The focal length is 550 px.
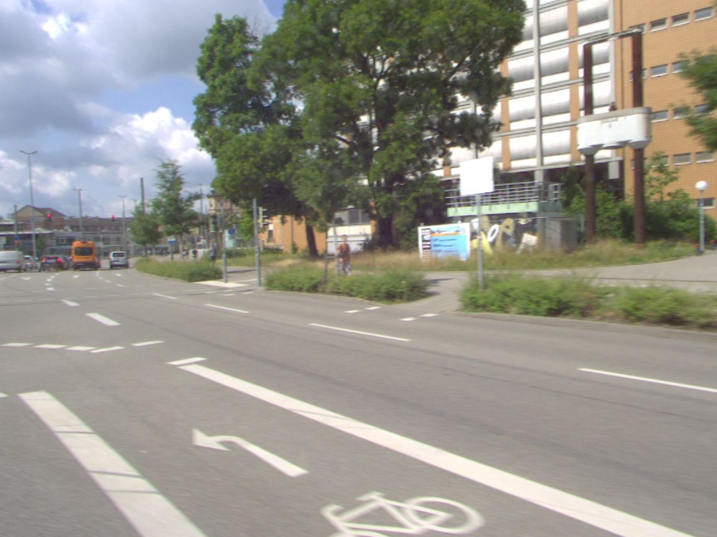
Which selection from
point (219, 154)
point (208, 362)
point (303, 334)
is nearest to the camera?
point (208, 362)

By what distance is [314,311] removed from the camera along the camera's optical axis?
45.7 ft

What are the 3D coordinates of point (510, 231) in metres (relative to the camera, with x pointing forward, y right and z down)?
(24.68, 6.93, -1.61)

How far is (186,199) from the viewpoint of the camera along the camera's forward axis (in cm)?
3408

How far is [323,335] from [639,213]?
22.5 m

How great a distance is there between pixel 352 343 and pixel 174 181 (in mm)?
27618

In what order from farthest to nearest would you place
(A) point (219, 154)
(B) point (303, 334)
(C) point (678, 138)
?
(C) point (678, 138) → (A) point (219, 154) → (B) point (303, 334)

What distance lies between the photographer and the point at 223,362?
25.3 feet

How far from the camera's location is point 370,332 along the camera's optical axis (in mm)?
10184

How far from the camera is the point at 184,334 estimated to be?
416 inches

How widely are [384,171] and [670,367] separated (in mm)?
24124

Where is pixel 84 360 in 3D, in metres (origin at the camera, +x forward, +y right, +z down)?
(8.15, -3.93, 1.27)

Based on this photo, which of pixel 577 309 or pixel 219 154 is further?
pixel 219 154

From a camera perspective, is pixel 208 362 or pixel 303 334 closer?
pixel 208 362

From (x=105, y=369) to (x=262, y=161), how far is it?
25884 millimetres

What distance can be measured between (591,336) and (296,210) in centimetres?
2537

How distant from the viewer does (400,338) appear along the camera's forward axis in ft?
31.0

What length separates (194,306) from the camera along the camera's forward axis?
1589cm

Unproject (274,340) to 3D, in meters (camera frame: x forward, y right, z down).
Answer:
(9.49, -1.42, 1.18)

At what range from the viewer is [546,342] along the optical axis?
28.2ft

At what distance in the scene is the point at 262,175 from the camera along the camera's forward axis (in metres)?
31.7

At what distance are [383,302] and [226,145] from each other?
2309 cm

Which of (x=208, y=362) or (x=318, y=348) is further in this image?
(x=318, y=348)
